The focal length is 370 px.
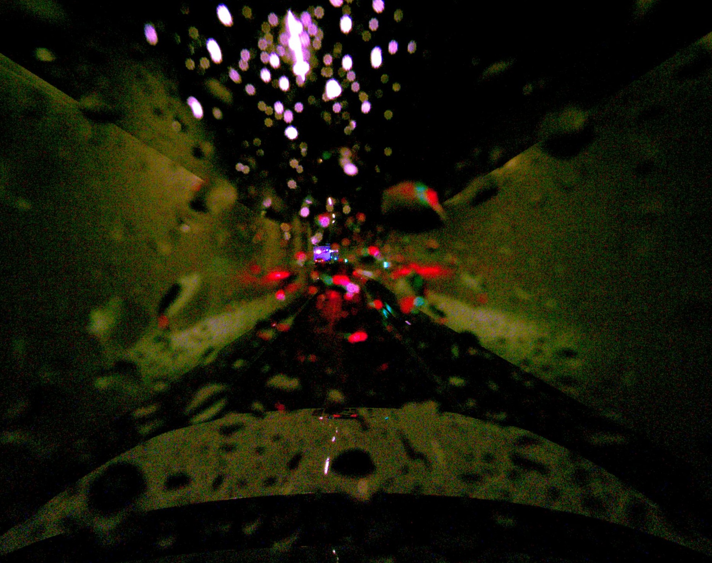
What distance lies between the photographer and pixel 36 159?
2.71 meters

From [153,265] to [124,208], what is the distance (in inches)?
32.1

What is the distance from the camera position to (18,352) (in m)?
2.55

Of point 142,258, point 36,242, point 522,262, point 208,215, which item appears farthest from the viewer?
point 208,215

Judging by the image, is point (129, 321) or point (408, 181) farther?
point (408, 181)

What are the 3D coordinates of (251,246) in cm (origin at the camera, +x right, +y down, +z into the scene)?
(-270, -89, 945)

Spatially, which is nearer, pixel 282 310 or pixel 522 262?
pixel 522 262

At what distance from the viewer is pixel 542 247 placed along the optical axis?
4.71 metres

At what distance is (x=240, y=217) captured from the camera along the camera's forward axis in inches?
336

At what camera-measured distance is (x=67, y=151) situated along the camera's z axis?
3036mm

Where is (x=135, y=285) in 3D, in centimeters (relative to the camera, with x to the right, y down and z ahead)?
(-247, 5, 404)

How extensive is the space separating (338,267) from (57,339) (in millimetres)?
20288

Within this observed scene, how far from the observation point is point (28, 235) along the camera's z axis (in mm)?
2640

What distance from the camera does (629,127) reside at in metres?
3.27

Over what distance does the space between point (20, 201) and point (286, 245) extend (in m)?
13.1

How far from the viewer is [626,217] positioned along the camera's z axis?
3356mm

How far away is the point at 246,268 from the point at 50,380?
6.12 metres

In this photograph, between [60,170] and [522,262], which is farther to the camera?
[522,262]

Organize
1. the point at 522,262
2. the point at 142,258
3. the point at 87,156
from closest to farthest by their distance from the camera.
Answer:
the point at 87,156
the point at 142,258
the point at 522,262

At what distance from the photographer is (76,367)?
3096mm

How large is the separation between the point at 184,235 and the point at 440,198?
20.2 feet

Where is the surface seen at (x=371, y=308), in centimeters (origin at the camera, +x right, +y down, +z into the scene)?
(56, 96, 1368)

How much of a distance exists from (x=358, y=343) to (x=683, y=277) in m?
5.38
